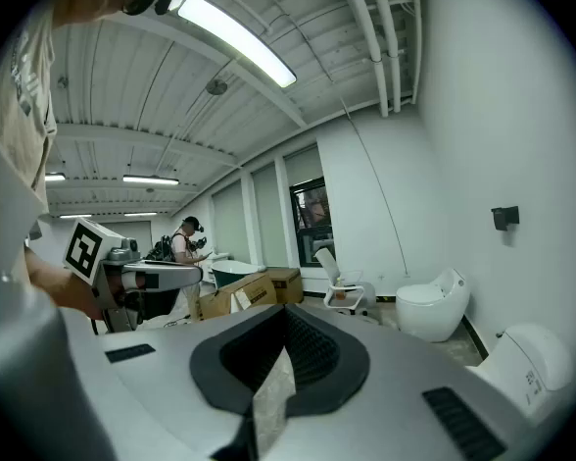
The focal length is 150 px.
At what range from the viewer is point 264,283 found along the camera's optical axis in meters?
1.60

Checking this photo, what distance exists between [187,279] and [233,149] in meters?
3.17

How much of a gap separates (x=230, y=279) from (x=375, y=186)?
276.2 cm

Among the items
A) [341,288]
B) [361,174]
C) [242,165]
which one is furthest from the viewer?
[242,165]

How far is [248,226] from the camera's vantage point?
309.5 centimetres

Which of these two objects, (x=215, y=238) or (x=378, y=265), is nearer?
(x=378, y=265)

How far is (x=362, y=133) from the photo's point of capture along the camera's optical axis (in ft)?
5.66

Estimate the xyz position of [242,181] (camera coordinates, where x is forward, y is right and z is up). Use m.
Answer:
(3.125, -1.010, 1.080)

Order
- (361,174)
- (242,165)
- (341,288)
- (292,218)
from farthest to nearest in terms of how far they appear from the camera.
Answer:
(242,165), (292,218), (361,174), (341,288)

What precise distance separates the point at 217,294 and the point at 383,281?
198.0cm

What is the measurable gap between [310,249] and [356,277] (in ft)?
3.27

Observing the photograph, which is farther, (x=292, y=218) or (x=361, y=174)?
(x=292, y=218)

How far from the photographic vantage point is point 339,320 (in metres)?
0.08

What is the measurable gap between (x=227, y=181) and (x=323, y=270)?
3004 millimetres

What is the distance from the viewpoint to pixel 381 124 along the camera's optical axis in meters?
1.56

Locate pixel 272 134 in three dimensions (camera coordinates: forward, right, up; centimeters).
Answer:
(238.5, -26.7, 171.6)

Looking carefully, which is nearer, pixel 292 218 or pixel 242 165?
pixel 292 218

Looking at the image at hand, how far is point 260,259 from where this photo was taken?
10.070 feet

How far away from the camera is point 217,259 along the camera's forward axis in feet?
11.18

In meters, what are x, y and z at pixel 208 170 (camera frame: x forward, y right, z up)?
(3.181, -1.925, 1.461)

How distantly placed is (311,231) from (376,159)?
4.833 feet

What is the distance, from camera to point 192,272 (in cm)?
17.2

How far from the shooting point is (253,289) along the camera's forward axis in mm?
1438
